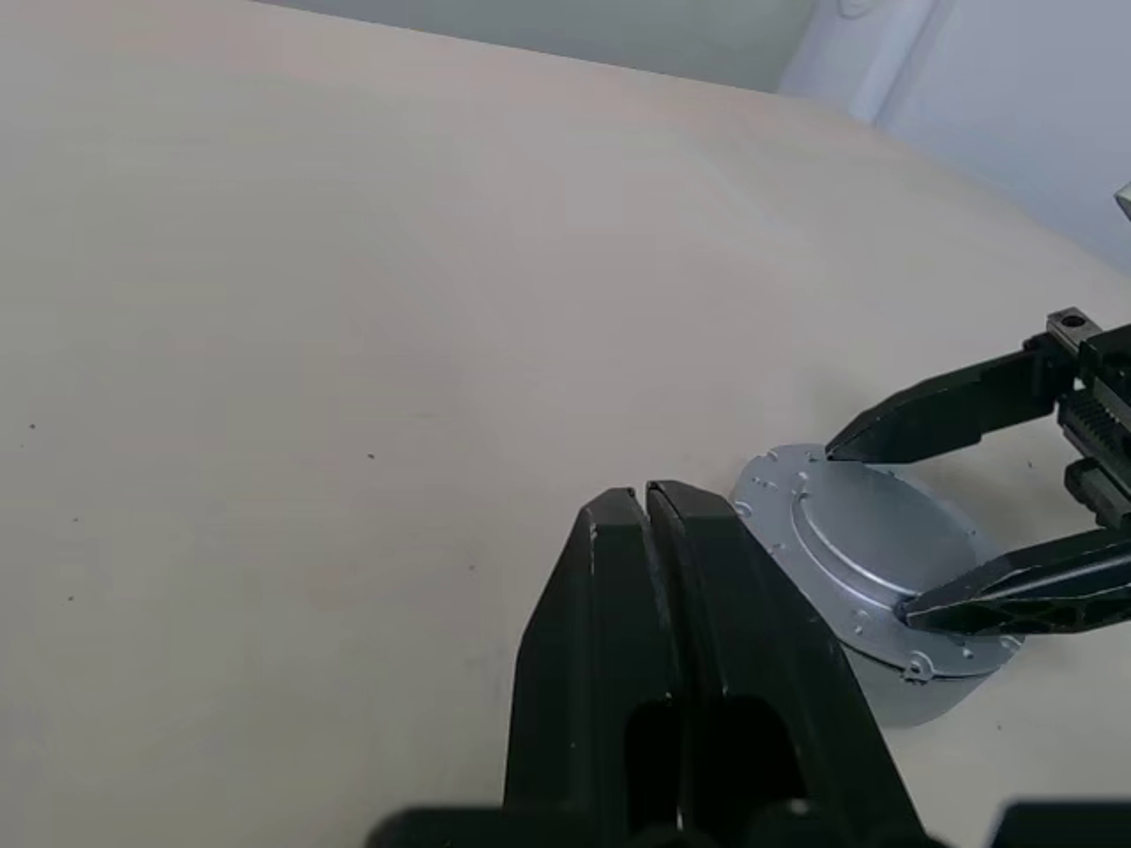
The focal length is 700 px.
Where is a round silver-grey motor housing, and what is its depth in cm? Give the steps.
Position in the image: (857, 534)
Edges: (808, 446), (973, 688)
Span in pixels = sqrt((973 - 808)^2 + (688 - 446)^2) = 293 px
Physical span: about 8.6 cm
Distance = focal length * physical span / span in pixels = 700 * 8.6 / 293 = 20.5 cm
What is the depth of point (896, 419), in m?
0.229
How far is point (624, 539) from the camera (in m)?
0.078
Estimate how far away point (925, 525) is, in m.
0.218
